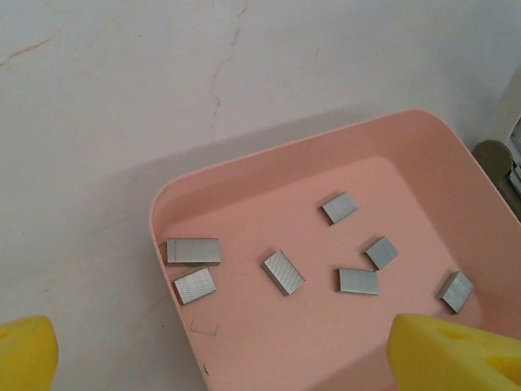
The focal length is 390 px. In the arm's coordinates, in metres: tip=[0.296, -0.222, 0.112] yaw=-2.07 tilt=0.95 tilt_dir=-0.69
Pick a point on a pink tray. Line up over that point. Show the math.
Pink tray: pixel (298, 359)
Spot straight below the gripper: (169, 360)
Offset right in the image ≈ 0.062 m
Offset up in the image ≈ 0.001 m
Image right, in the arm's axes = (cos(yaw), sin(yaw)) = (cos(-2.07), sin(-2.07)) = (-0.479, -0.878)
Image up, in the arm's axes = (-sin(yaw), cos(yaw)) = (0.878, -0.479)
Move = offset right × image right + offset up × image up = 0.062 × (-0.479, -0.878) + 0.001 × (0.878, -0.479) = (-0.029, -0.055) m
Goal = tip + move = (0.296, -0.222) + (-0.029, -0.055) = (0.267, -0.277) m
Distance to move = √((-0.029)² + (-0.055)²) = 0.062 m
Already lined up (within 0.02 m)? 0.062 ≥ 0.02, so no
